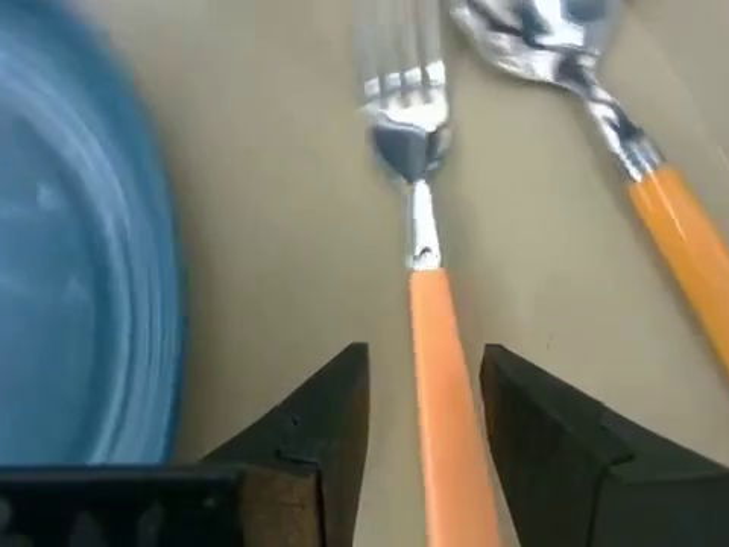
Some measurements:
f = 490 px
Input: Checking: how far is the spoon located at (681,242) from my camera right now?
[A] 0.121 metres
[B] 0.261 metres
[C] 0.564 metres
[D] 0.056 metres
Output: A
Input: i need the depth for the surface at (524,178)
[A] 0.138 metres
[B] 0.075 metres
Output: A
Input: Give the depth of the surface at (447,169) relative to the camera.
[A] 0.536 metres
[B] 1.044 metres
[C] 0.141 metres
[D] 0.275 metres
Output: C
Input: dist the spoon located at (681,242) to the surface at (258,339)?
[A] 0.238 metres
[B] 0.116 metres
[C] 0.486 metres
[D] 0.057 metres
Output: B
